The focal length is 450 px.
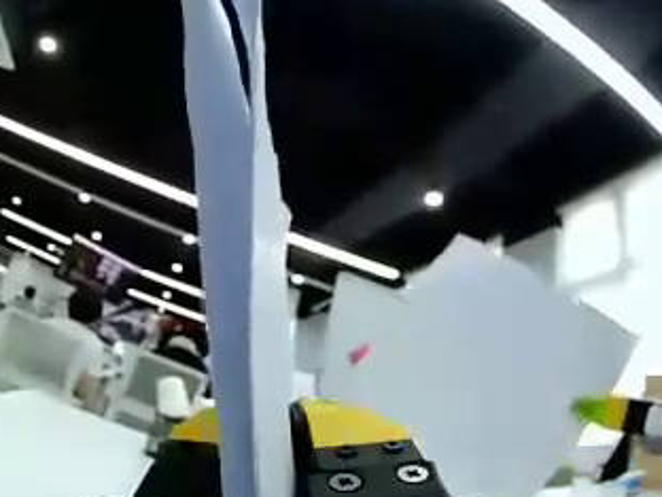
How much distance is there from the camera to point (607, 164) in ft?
9.311

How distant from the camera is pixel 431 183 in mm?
3537

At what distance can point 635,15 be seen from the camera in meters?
1.720

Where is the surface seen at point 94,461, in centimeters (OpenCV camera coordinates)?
(-34.9, 34.4, 56.5)

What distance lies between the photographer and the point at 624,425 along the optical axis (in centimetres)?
25.5

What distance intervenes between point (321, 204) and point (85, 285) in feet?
7.332

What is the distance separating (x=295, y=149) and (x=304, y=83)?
0.752 meters

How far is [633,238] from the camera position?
2512 mm

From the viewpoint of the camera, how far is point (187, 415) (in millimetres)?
807

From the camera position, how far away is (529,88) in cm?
239.6

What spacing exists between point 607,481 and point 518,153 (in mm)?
2289

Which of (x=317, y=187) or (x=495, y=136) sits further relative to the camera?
(x=317, y=187)

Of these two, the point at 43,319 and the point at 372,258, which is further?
the point at 372,258

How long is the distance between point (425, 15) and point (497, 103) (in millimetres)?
789

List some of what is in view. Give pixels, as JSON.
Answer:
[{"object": "single white sheet", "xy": [474, 355]}]

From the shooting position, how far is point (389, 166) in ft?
11.302

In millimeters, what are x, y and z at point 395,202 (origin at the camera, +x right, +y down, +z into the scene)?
(573, -393, 3905)

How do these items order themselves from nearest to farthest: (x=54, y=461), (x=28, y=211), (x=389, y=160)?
(x=54, y=461) < (x=389, y=160) < (x=28, y=211)
